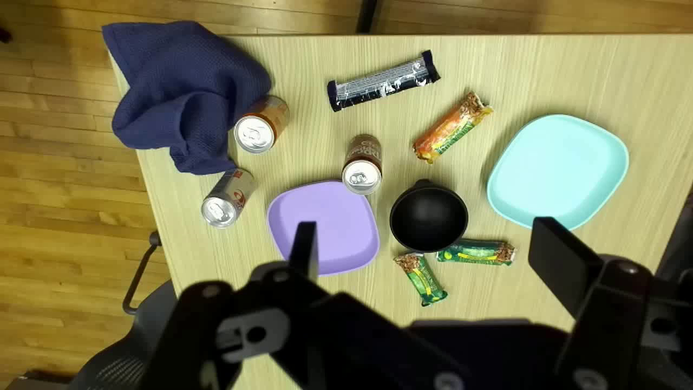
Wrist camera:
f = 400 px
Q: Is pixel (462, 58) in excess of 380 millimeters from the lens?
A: yes
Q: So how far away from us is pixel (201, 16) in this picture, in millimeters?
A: 1231 millimeters
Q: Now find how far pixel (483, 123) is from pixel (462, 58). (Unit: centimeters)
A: 10.3 centimeters
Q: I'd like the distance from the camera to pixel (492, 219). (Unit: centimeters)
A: 67.3 centimeters
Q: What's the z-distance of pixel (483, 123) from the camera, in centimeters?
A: 59.9 centimeters
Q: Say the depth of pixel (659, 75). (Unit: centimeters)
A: 54.9 centimeters
